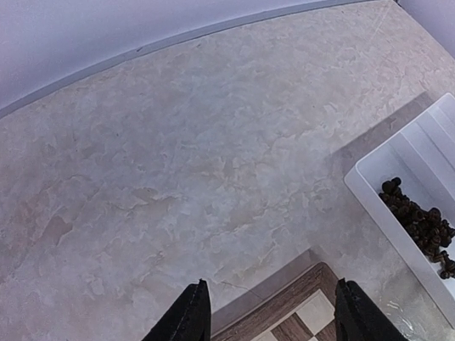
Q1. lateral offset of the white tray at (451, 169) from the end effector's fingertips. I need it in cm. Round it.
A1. 28 centimeters right

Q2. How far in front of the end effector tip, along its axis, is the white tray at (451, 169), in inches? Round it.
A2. 11 inches

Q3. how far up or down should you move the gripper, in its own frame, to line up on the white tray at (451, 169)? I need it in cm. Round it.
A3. 12 centimeters down

